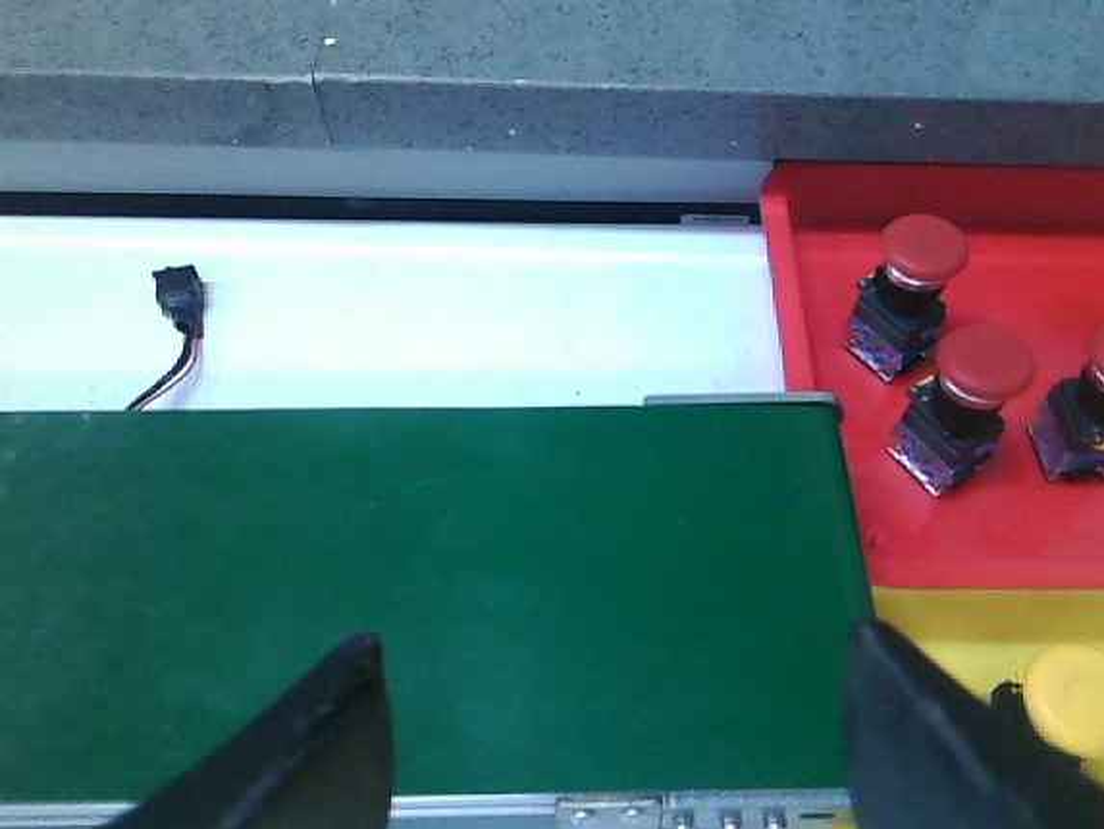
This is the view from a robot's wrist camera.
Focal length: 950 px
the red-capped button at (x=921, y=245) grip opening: 3cm
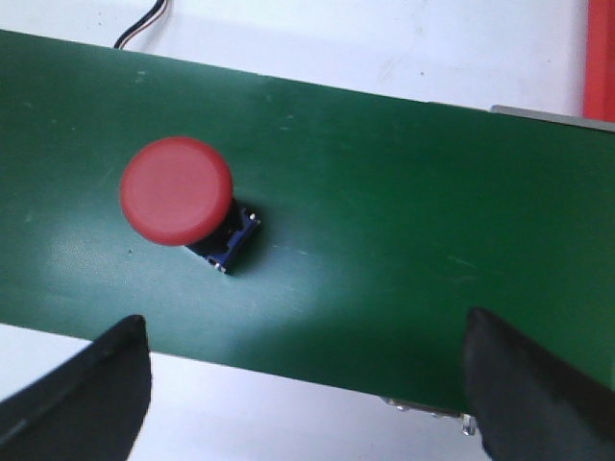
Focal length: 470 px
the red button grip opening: 3cm
